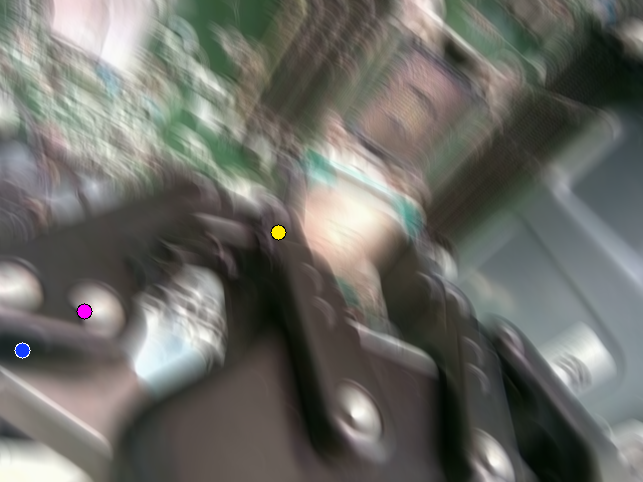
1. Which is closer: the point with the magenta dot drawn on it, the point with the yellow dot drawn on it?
the point with the magenta dot drawn on it
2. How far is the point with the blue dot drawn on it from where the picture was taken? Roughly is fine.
about 6 cm
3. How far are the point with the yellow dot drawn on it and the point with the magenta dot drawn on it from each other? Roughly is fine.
about 5 cm
